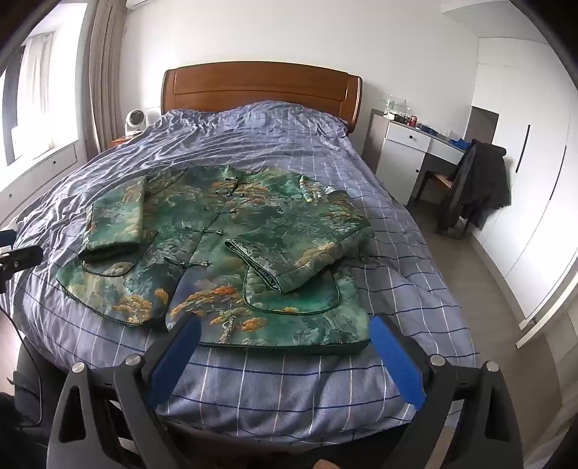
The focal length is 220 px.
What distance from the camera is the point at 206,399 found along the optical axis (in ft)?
0.723

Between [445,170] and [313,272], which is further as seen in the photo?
[445,170]

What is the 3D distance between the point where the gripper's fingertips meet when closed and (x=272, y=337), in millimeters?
143

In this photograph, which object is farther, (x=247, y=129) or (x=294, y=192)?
(x=247, y=129)

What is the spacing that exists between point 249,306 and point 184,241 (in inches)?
7.42

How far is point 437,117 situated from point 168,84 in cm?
269.4

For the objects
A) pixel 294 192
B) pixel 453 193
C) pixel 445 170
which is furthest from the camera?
pixel 445 170

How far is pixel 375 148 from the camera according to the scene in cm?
163.5

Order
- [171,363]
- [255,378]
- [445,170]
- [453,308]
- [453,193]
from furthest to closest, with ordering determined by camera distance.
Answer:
[445,170] → [453,193] → [453,308] → [255,378] → [171,363]

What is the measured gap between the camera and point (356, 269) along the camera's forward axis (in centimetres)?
41.6

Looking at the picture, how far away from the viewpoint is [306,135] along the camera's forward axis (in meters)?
1.315

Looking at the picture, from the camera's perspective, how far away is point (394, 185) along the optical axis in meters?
1.679

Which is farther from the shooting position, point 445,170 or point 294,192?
point 445,170

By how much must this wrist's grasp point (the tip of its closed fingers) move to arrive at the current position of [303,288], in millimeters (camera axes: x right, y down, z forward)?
(27, 21, 199)

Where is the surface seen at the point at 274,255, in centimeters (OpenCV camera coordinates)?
(-1.6, 1.0, 35.0)

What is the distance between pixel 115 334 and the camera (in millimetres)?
253

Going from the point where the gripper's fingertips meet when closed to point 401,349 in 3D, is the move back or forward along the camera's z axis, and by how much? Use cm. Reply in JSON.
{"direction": "back", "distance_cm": 5.1}

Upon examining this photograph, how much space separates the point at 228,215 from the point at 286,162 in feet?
1.655

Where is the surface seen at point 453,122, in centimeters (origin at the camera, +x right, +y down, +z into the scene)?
(181.8, -137.1, 155.0)

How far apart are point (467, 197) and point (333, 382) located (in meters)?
1.842

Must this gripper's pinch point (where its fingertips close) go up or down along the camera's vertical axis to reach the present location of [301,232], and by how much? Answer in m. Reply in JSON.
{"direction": "up", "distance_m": 0.068}

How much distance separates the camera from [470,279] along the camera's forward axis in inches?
47.03

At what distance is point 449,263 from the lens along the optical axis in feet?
4.261

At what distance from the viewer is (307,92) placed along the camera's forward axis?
5.069 ft

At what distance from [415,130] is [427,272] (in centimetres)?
156.7

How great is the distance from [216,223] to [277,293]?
22.0 cm

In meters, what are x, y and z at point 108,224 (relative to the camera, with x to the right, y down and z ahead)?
(-0.385, -0.056, 0.372)
